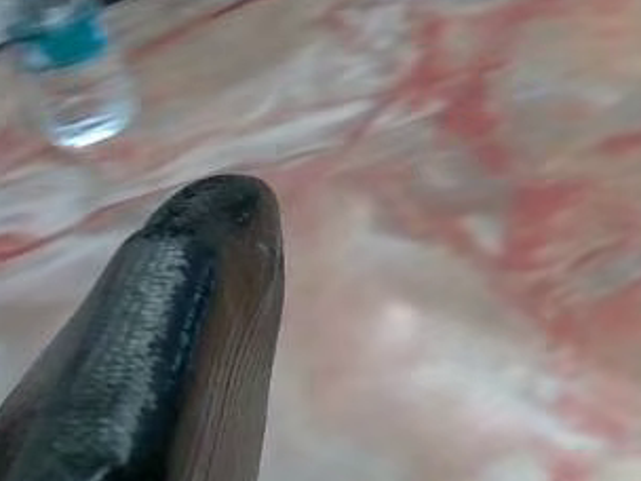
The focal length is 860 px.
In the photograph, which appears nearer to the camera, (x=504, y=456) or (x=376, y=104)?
(x=504, y=456)

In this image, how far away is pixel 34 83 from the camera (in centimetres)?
44.9

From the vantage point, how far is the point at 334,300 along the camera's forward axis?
0.29 metres

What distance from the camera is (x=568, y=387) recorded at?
229 millimetres

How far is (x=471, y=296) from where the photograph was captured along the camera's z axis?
0.907 feet

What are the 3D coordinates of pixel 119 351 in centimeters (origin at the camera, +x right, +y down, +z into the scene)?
(-1.4, 0.8, 6.3)

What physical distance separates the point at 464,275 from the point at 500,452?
8.3 cm

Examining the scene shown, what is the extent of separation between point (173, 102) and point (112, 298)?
44.4 centimetres

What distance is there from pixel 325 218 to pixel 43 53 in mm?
188

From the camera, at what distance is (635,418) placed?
21.4 cm

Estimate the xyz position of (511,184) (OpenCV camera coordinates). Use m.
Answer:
(0.075, -0.022, 0.333)

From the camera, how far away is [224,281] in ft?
0.24

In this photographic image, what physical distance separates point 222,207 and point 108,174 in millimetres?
364

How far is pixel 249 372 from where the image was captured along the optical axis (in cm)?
7.7

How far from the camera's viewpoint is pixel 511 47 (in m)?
0.46

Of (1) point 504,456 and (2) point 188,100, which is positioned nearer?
(1) point 504,456

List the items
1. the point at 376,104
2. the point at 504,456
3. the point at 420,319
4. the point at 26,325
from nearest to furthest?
the point at 504,456 < the point at 420,319 < the point at 26,325 < the point at 376,104

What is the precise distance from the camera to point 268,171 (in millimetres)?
393

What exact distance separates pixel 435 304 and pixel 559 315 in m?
0.04

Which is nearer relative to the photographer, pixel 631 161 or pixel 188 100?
pixel 631 161

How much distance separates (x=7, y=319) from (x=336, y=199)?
13.3 cm

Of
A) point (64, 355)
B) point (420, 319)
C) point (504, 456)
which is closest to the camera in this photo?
point (64, 355)

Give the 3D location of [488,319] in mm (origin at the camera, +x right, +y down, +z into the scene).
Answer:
(52, 25, 263)
